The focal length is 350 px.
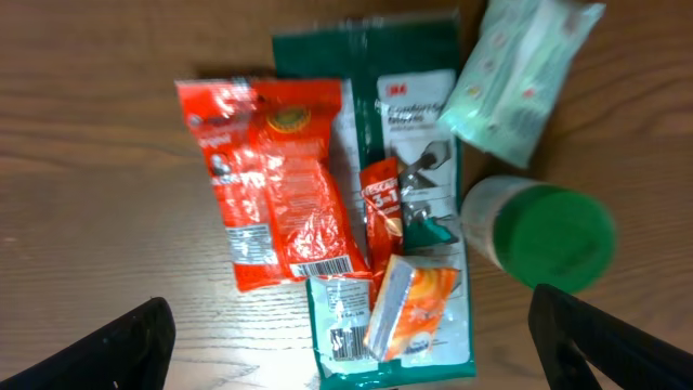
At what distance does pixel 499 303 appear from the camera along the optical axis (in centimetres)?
30.9

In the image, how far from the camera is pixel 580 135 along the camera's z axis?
0.29 meters

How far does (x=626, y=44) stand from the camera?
0.914 ft

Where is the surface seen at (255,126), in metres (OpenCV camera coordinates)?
(-0.059, -0.045, 0.236)

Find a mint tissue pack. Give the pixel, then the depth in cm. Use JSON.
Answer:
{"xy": [520, 76], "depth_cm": 25.1}

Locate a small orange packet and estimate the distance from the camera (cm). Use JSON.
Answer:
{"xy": [412, 309], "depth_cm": 24.4}

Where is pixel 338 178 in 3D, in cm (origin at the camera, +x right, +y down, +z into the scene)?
(-0.4, -1.2, 27.3)

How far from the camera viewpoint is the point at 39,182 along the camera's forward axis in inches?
10.68

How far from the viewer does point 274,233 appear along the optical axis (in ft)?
0.82

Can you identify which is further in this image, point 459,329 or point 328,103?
point 459,329

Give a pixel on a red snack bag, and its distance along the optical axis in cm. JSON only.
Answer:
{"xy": [276, 179], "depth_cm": 23.9}

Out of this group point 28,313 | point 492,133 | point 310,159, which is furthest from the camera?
point 28,313

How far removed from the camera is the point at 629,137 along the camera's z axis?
0.955ft

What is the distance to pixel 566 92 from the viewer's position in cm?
28.3

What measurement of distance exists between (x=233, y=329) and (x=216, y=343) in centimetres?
2.0

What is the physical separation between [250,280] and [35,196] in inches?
7.16

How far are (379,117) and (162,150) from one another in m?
0.17

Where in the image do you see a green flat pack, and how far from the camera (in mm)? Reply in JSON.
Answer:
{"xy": [406, 119], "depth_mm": 264}

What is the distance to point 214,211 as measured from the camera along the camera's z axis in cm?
28.2

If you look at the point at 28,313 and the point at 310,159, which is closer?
the point at 310,159

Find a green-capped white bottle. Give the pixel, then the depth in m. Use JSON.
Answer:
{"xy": [547, 233], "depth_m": 0.212}

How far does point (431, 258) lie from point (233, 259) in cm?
15.5
